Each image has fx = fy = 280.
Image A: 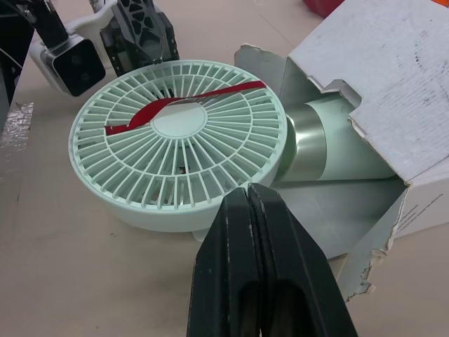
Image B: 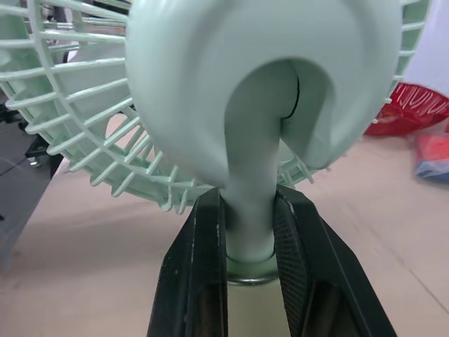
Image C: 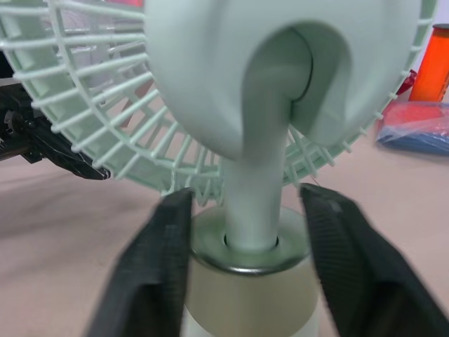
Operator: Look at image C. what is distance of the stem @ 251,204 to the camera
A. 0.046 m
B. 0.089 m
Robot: B
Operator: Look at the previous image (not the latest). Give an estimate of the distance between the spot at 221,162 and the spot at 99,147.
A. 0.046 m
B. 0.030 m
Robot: A
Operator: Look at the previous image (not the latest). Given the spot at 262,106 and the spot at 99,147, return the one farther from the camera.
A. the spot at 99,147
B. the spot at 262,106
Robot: A
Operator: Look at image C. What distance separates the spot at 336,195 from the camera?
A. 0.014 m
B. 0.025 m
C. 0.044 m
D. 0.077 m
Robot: D
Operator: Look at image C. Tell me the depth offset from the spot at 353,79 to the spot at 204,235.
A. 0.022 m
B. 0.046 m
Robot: B
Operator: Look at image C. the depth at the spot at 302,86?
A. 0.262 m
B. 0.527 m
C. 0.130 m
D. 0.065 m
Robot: D
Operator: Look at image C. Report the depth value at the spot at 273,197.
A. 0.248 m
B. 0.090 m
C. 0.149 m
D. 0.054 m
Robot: B
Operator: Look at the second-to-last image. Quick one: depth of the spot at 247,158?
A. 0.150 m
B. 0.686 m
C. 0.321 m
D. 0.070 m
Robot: D
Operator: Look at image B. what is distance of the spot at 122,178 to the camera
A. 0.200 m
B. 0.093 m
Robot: B
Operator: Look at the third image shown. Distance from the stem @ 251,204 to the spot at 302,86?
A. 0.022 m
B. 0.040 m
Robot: B
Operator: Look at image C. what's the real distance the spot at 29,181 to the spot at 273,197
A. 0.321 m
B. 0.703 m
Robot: A
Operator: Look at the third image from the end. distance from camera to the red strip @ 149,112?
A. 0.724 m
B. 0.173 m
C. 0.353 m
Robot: B
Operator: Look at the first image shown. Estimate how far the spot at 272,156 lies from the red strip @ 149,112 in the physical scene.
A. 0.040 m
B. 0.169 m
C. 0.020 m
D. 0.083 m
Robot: D
